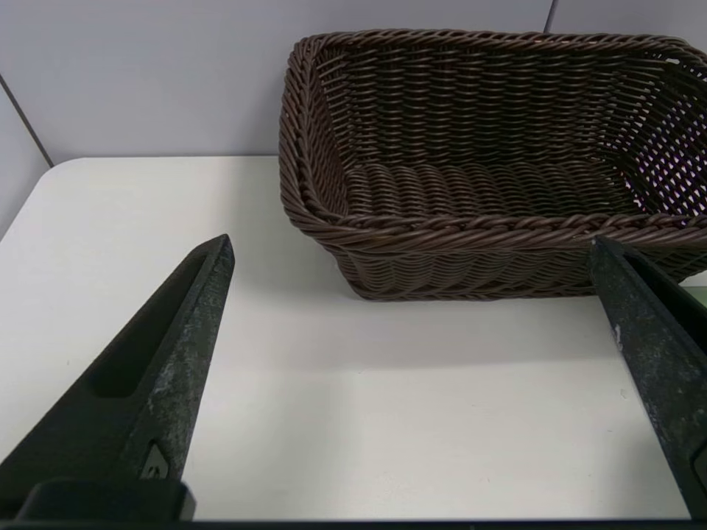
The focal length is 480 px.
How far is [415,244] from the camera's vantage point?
218 mm

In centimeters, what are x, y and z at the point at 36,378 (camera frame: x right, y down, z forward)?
(-18.4, 6.6, 28.0)

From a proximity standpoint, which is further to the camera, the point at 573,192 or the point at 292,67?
the point at 573,192

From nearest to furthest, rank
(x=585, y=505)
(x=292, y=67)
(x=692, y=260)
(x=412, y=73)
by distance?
(x=585, y=505), (x=692, y=260), (x=292, y=67), (x=412, y=73)

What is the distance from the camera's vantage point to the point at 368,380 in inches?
11.00

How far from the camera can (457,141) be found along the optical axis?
14.88 inches

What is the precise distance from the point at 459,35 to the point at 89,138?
0.31 meters

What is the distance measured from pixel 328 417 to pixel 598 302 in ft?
0.64

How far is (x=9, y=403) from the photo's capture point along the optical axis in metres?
0.27

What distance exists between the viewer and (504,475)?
0.801 feet

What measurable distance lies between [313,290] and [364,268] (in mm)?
69

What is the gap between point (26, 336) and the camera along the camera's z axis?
0.30 m

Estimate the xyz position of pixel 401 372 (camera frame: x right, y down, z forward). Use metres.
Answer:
(0.029, 0.064, 0.283)

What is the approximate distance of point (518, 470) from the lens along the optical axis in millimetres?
246

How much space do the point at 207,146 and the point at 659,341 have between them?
0.39m

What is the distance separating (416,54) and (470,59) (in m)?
0.04

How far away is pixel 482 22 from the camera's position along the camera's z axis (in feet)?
1.10

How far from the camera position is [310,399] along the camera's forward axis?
272 mm

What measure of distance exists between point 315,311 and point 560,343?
15.7cm

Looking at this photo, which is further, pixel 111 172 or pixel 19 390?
pixel 111 172

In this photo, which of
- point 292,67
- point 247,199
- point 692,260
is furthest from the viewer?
point 247,199

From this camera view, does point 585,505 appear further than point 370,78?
No

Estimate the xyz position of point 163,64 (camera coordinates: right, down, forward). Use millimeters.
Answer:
(-141, -150, 356)
